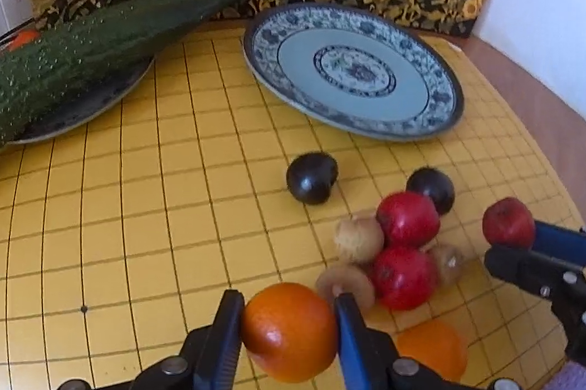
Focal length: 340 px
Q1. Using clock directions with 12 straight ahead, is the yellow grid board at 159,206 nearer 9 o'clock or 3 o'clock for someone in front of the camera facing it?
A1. 3 o'clock

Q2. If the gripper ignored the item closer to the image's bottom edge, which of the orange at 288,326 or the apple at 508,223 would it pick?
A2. the apple

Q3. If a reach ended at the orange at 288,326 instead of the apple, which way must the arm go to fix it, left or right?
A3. right

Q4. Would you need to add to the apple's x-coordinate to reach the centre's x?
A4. no

